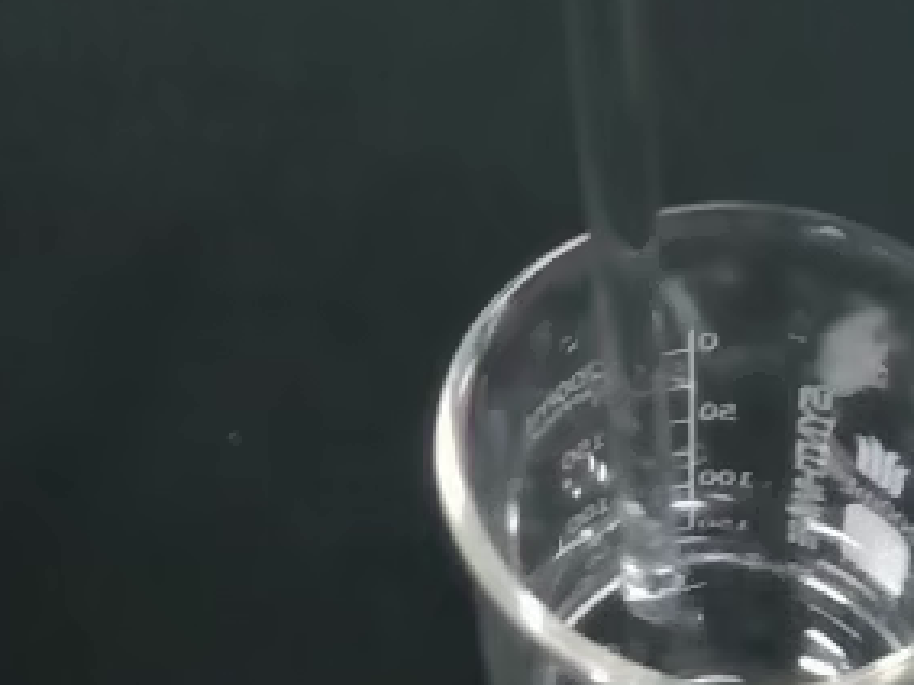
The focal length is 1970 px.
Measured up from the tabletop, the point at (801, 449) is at 5.2 centimeters.
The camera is 29.2 centimeters above the tabletop.
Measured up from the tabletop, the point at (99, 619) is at 0.0 centimeters.
